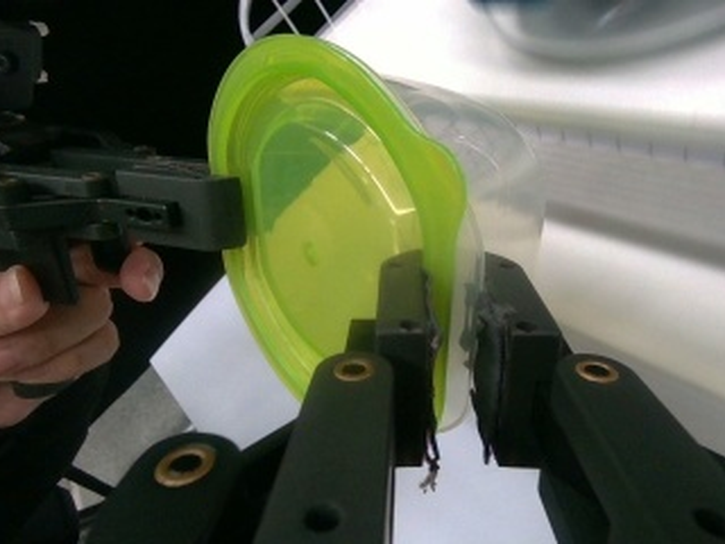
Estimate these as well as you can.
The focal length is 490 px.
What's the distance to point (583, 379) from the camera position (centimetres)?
6.9 cm
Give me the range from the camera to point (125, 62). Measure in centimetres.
103.6 cm
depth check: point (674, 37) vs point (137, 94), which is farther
Point (137, 94)
